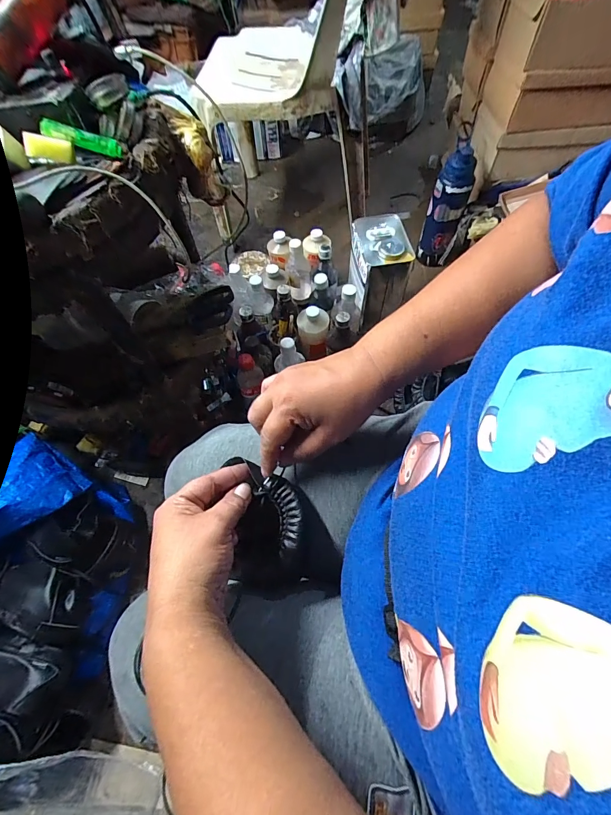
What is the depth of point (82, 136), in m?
0.381
